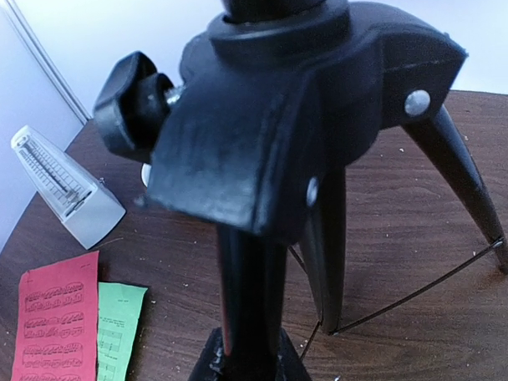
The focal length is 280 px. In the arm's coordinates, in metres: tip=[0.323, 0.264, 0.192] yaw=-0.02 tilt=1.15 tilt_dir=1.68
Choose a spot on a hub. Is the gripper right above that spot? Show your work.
Hub: pixel (307, 114)
Spot straight below the gripper: (303, 370)
Offset right in the picture ≈ 0.031 m
Offset up in the picture ≈ 0.013 m
Picture right, in the arm's axes = (cos(yaw), sin(yaw)) = (cos(-0.02), sin(-0.02)) = (1.000, -0.020)
Picture up, in the arm's axes = (-sin(yaw), cos(yaw)) = (0.020, 1.000)
Move = offset right × picture right + offset up × picture up = 0.031 × (1.000, -0.020) + 0.013 × (0.020, 1.000) = (0.031, 0.012) m
Target = tip + move = (0.323, 0.264) + (0.031, 0.012) = (0.354, 0.276) m
Length of the move = √(0.031² + 0.012²) = 0.033 m
Lined up (within 0.02 m)? 0.033 ≥ 0.02, so no
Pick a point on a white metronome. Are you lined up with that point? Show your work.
White metronome: pixel (66, 199)
Spot straight below the gripper: (303, 370)
Offset right in the picture ≈ -0.302 m
Offset up in the picture ≈ 0.210 m
Picture right, in the arm's axes = (cos(yaw), sin(yaw)) = (cos(-0.02), sin(-0.02)) = (1.000, -0.020)
Picture up, in the arm's axes = (-sin(yaw), cos(yaw)) = (0.020, 1.000)
Move = offset right × picture right + offset up × picture up = -0.302 × (1.000, -0.020) + 0.210 × (0.020, 1.000) = (-0.298, 0.216) m
Target = tip + move = (0.323, 0.264) + (-0.298, 0.216) = (0.025, 0.480) m
Length of the move = √((-0.298)² + 0.216²) = 0.368 m
Lined up (within 0.02 m)? 0.368 ≥ 0.02, so no
